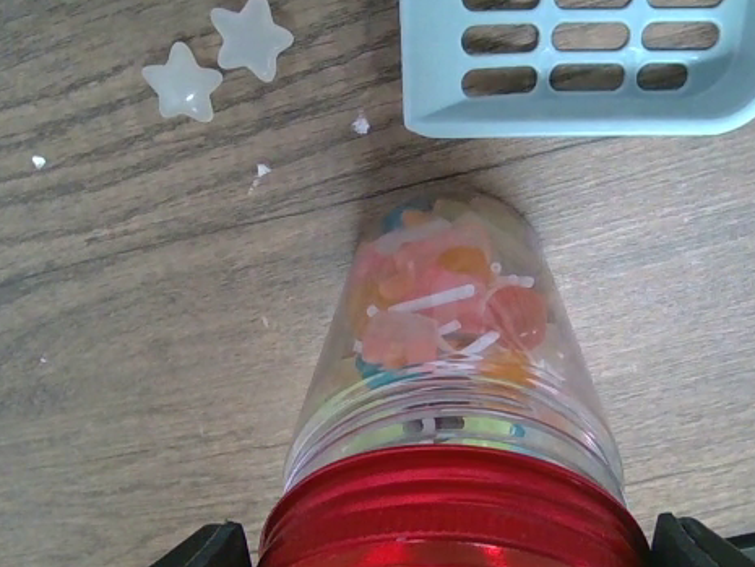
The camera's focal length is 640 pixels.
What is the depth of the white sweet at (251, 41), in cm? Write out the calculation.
Real size ≈ 2.0 cm
Edge pixels: (219, 53), (285, 29)
Apparent size = √((285 − 219)² + (53 − 29)²) = 70 px
Depth = focal length × real size ÷ apparent size = 640 × 2.0 ÷ 70 = 18.3 cm
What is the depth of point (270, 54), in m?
0.176
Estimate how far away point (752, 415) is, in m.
0.237
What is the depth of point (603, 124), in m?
0.165
